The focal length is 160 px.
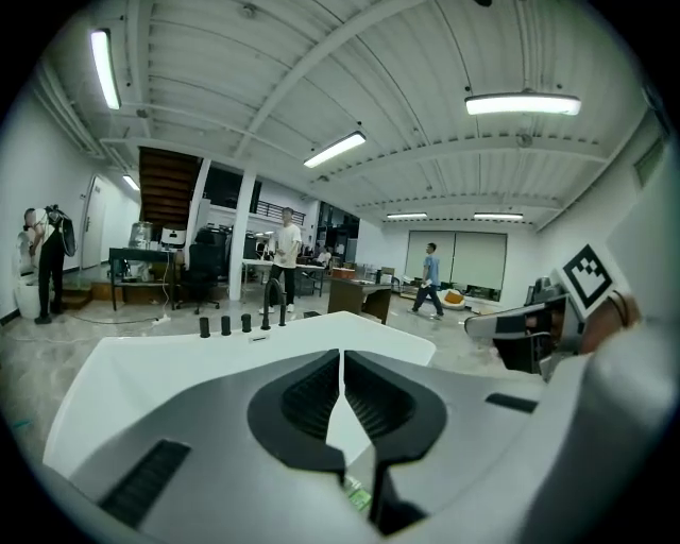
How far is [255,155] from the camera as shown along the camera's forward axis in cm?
265.1

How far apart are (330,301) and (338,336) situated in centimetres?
112.9

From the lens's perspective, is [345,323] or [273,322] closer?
[345,323]

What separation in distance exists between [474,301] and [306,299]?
5.247 metres

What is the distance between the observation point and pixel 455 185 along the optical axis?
9.123ft

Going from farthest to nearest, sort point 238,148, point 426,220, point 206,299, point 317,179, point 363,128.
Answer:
point 426,220 → point 317,179 → point 206,299 → point 238,148 → point 363,128

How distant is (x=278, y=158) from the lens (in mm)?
2808

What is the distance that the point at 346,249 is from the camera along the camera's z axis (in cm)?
592.1

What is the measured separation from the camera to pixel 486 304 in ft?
13.541

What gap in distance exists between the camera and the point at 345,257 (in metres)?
5.960

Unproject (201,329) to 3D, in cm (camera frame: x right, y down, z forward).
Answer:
(-61.7, 26.0, 56.9)

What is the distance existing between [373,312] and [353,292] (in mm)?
850

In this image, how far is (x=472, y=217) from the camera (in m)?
4.096

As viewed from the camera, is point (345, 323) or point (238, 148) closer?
point (345, 323)

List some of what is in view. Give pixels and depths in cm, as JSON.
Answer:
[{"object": "fittings", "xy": [267, 309], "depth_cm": 78.6}]

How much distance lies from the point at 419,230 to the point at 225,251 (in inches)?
237.93

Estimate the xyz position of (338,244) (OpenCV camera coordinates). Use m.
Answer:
(-0.018, -1.037, 6.030)

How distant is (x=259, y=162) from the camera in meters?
2.802
